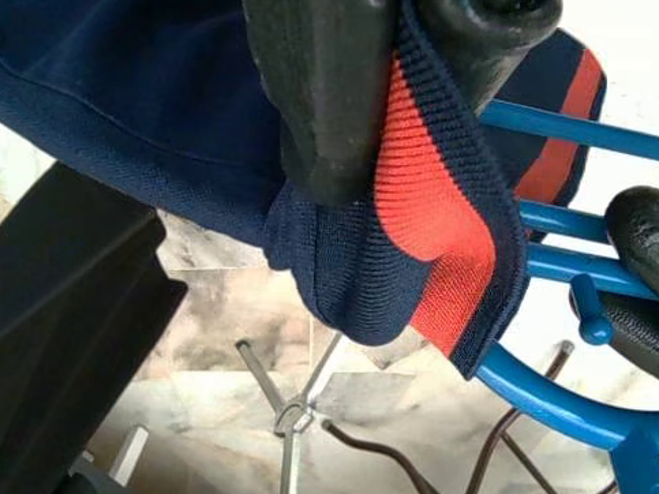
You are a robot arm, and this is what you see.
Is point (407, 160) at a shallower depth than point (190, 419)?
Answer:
Yes.
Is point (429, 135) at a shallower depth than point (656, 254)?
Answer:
Yes.
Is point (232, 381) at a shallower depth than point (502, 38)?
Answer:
No.
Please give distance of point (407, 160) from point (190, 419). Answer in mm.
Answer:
1341
